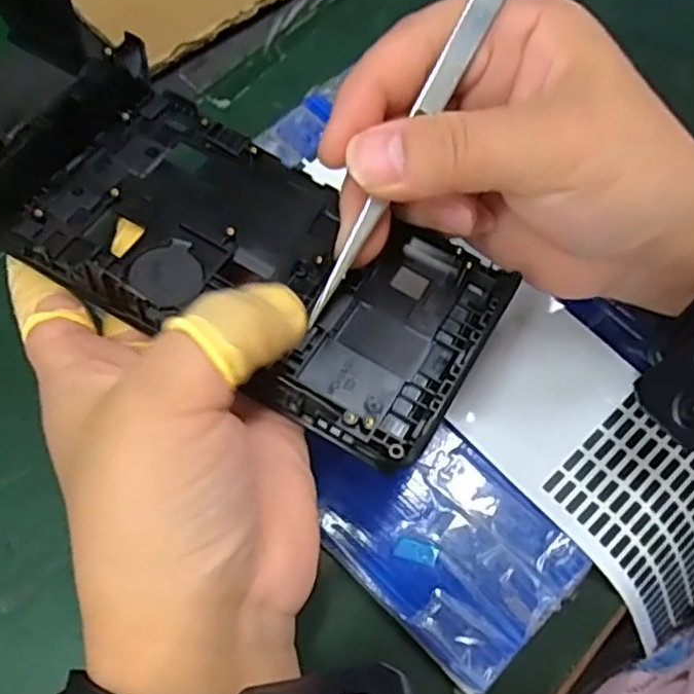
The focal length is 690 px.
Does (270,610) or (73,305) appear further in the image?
(73,305)

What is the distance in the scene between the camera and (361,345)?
20.4 cm

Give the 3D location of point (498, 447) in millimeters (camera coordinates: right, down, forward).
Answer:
(54, 37, 245)

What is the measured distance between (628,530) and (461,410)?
7.1cm

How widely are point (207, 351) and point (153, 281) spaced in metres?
0.07

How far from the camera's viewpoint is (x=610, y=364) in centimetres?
26.1

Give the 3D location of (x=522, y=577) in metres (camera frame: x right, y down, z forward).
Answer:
(0.059, 0.078, 0.227)

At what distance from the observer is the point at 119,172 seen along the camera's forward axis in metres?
0.23

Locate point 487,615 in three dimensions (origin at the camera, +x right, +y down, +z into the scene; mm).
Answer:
(47, 90, 223)

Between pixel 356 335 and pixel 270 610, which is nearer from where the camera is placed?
pixel 270 610

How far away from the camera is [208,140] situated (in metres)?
0.24

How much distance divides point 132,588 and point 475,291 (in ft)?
0.45

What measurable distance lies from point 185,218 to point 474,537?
14.1cm

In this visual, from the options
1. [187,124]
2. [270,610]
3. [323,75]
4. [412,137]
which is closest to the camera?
[270,610]

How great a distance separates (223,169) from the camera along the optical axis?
0.23m

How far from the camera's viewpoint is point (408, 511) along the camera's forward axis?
0.776 feet

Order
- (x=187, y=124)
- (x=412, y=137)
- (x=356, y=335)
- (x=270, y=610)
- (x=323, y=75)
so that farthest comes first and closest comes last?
(x=323, y=75), (x=187, y=124), (x=356, y=335), (x=412, y=137), (x=270, y=610)

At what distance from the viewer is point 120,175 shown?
0.23 m

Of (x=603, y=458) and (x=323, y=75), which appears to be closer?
(x=603, y=458)

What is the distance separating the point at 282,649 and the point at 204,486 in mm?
51

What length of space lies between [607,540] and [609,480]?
0.069 ft

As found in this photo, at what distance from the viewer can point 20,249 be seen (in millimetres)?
211

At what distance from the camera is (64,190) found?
221 mm
